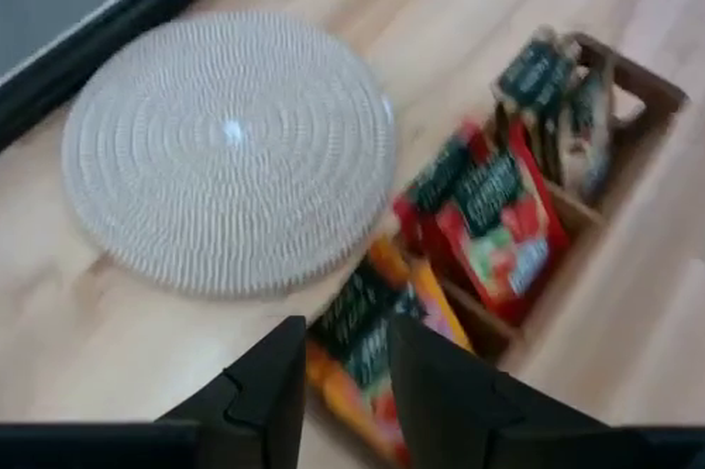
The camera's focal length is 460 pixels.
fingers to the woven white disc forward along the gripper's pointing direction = 17 centimetres
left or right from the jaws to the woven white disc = Left
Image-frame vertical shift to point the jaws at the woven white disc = Up
